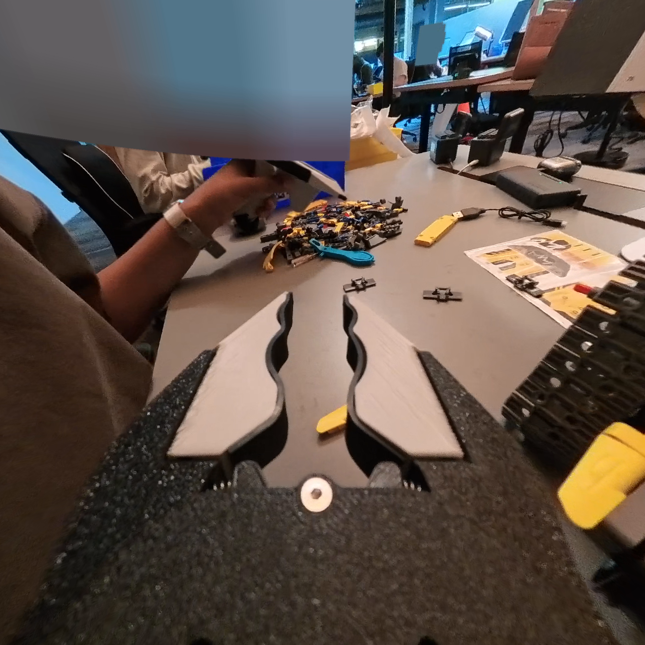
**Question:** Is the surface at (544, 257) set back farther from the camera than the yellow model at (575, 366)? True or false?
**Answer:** True

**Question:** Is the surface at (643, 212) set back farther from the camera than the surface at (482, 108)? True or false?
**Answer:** False

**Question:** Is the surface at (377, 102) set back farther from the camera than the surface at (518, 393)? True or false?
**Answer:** True

